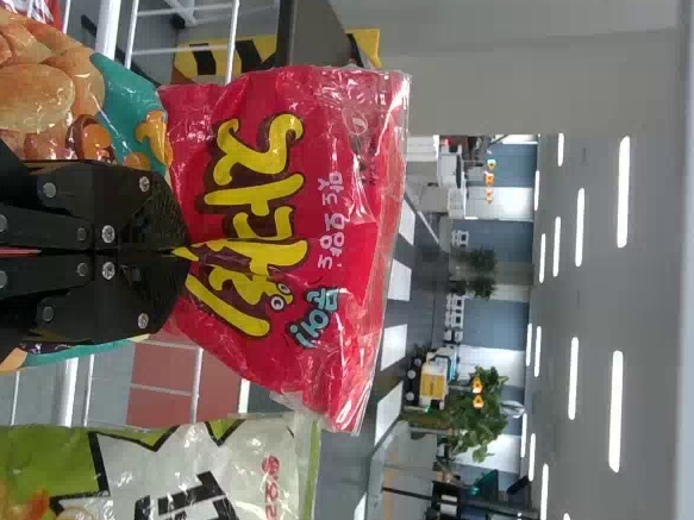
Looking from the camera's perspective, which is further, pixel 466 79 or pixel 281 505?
pixel 466 79

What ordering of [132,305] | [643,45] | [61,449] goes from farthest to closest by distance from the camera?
[643,45], [61,449], [132,305]

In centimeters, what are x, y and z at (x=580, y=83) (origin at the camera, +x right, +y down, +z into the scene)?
(80.6, -61.1, 159.5)

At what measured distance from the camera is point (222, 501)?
237 millimetres

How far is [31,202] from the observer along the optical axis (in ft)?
0.356

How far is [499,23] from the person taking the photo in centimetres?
143.3

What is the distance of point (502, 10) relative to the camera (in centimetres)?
142.3

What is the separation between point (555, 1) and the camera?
1366mm

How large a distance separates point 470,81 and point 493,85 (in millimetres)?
83

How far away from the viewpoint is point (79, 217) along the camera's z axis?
0.119 metres

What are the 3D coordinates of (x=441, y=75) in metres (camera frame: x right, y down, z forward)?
(0.335, -0.660, 1.655)

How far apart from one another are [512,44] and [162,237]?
1547mm

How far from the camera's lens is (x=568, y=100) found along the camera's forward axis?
5.624 ft

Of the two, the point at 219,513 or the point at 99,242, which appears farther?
the point at 219,513

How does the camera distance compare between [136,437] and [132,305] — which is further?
[136,437]

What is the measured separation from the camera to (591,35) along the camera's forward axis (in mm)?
1338

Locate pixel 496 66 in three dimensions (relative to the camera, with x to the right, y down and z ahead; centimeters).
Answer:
(50.1, -65.1, 154.8)

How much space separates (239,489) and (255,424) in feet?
0.110

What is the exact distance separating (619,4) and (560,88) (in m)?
0.360

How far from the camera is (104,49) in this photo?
12.00 inches

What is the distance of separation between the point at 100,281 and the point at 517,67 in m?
1.683

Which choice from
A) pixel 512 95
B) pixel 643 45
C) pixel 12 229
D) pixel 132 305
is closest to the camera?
pixel 12 229

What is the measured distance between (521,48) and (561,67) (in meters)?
0.178
